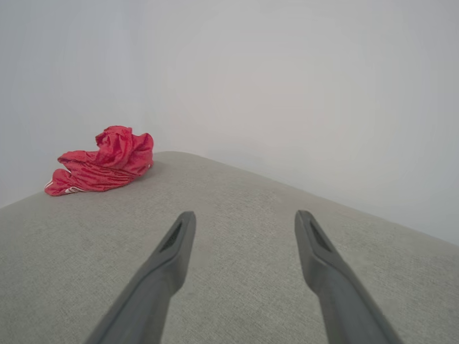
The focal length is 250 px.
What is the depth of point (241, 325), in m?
0.230
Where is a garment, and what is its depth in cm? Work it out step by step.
Position in the image: (104, 169)
Opposite edges: (50, 194), (151, 136)
Apparent size = √((151 - 50)² + (194 - 136)²) = 116 px
Actual size ≈ 21.6 cm
Depth = focal length · actual size / apparent size = 250 · 21.6 / 116 = 46.6 cm
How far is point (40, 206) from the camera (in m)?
0.420
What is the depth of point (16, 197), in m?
0.785
